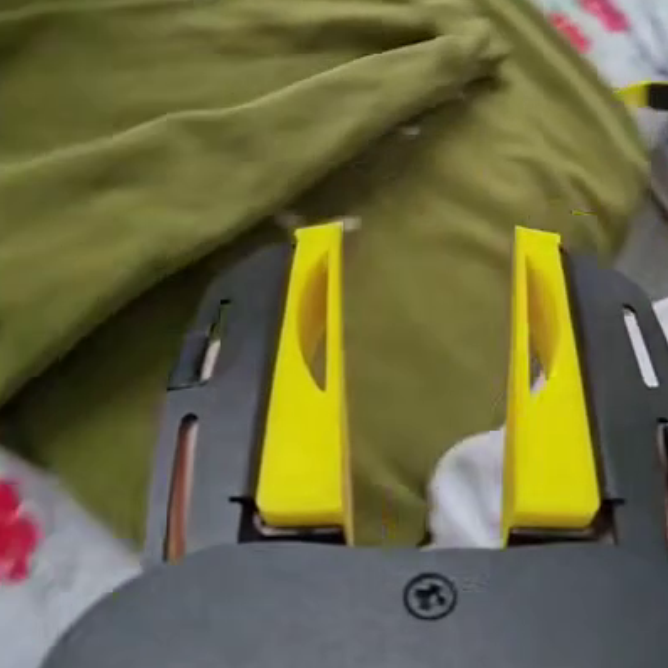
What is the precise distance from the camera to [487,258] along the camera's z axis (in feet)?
1.06

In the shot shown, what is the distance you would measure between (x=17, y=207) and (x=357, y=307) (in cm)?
20.6

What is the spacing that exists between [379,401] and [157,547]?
225 millimetres

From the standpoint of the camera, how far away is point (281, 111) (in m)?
0.28

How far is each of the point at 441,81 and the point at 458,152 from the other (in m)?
0.06

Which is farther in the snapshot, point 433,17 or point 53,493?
point 433,17

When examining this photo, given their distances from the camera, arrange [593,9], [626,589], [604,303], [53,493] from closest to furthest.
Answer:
1. [626,589]
2. [604,303]
3. [53,493]
4. [593,9]

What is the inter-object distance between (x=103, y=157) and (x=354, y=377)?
196mm

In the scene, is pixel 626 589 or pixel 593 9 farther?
pixel 593 9

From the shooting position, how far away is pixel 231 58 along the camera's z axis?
287 millimetres

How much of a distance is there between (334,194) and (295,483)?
25.5 cm

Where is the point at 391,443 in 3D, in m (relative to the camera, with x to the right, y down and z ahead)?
(0.033, 0.067, 0.286)

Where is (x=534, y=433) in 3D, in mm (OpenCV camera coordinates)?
(31, 17, 72)

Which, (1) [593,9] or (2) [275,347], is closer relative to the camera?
(2) [275,347]

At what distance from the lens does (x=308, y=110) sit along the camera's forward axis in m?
0.28

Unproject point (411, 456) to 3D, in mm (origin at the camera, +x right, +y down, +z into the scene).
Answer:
(45, 77, 291)

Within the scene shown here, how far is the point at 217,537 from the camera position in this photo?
6.8 cm

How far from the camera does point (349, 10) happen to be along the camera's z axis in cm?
31.9

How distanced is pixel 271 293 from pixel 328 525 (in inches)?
1.91

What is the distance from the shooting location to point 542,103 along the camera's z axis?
37.0 centimetres

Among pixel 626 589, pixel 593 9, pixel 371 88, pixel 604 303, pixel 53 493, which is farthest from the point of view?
pixel 593 9

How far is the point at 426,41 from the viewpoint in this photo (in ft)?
1.12

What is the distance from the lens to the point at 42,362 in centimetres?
21.3
